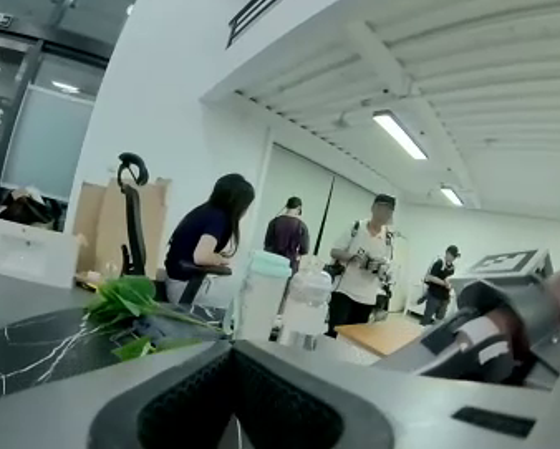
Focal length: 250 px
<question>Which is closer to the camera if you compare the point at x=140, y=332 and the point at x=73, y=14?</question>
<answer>The point at x=140, y=332.</answer>
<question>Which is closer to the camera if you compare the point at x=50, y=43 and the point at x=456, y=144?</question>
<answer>The point at x=50, y=43.</answer>
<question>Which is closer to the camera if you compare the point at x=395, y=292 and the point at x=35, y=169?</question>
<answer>The point at x=35, y=169.</answer>
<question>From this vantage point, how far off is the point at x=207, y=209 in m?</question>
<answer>About 1.20 m.</answer>
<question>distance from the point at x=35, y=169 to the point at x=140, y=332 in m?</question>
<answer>About 3.06 m.</answer>
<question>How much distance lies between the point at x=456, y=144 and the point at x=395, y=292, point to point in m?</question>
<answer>About 3.69 m.</answer>
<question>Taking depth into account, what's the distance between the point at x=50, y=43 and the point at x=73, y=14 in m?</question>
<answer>About 0.55 m.</answer>
